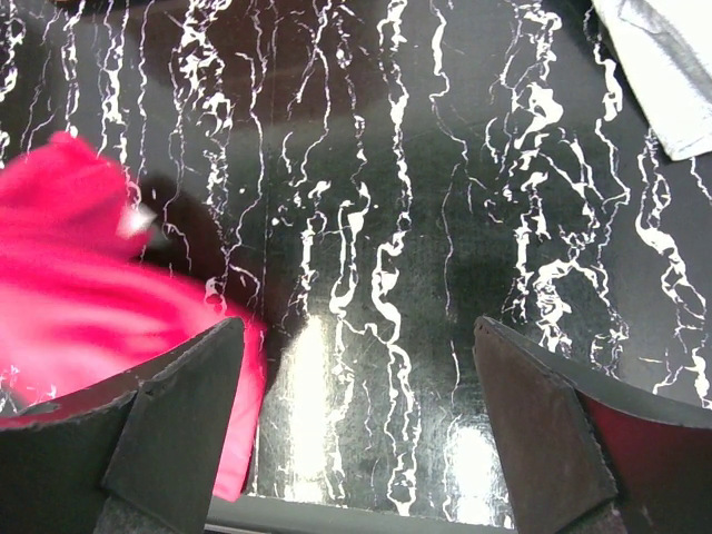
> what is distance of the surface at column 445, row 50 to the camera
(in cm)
around 39.3 cm
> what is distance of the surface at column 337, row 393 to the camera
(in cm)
around 38.9 cm
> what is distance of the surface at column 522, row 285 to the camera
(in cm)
around 36.0 cm
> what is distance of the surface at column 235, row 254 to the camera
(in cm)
around 42.5 cm
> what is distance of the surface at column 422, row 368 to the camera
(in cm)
around 37.3 cm
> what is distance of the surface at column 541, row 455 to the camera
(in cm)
around 9.6 cm
